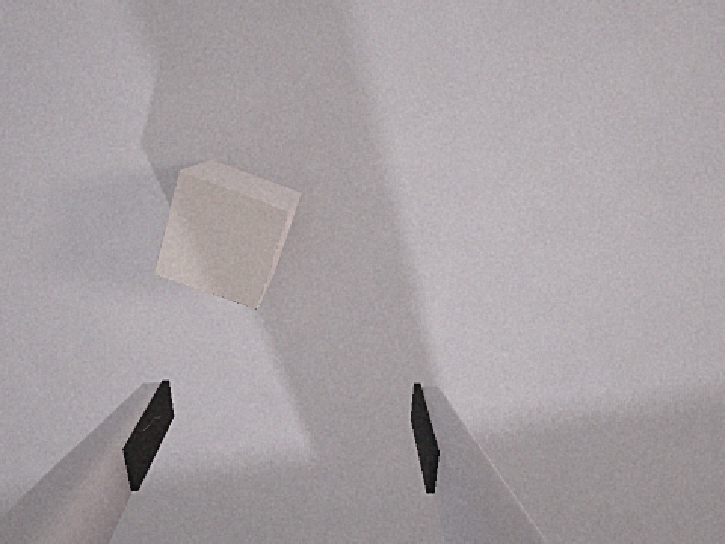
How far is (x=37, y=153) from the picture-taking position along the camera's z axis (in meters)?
0.25

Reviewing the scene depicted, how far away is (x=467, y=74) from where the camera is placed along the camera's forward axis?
0.25 m

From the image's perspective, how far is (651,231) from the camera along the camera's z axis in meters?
0.28

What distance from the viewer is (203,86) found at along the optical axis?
245 mm

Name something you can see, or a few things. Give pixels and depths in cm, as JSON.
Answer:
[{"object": "cube", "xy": [225, 231], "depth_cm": 21.6}]

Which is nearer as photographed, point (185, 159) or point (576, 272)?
point (185, 159)

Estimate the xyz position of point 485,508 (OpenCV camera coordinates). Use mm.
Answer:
(20, 39, 79)

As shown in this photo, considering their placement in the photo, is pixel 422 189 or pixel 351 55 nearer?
pixel 351 55

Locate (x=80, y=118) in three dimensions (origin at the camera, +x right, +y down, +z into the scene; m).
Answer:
(-0.152, -0.082, 0.248)

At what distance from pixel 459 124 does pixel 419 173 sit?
0.107ft

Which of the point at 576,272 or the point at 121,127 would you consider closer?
the point at 121,127

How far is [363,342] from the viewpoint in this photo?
0.29 m

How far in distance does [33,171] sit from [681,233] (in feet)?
1.20

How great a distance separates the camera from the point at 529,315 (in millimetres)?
290

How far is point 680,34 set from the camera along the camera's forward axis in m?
0.24

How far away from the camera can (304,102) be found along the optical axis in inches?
9.79

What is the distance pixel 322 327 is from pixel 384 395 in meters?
0.06

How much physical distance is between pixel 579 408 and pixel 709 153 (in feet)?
0.54
